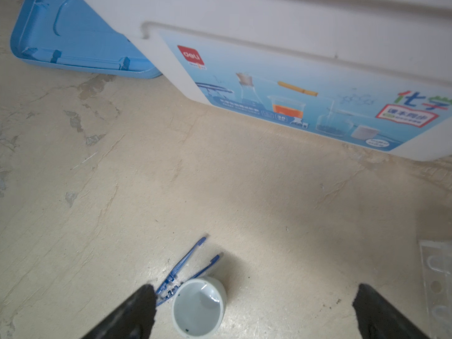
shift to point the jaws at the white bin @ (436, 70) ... Right 80 millimetres and up 86 millimetres
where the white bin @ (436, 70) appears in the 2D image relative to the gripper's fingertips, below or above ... Above
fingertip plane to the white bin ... 39 millimetres
